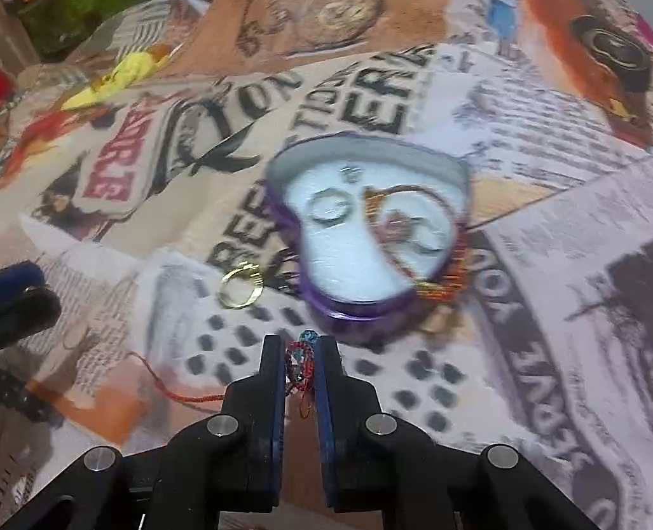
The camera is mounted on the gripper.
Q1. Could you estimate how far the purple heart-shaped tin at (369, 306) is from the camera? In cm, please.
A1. Estimated at 14.4 cm.

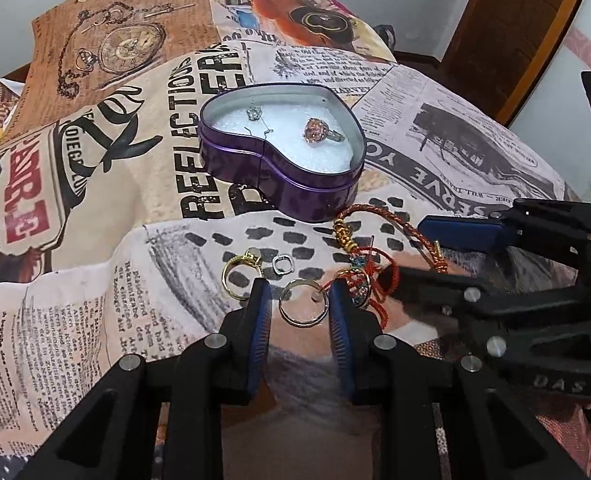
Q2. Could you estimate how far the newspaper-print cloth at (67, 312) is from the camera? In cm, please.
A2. Estimated at 11.0 cm.

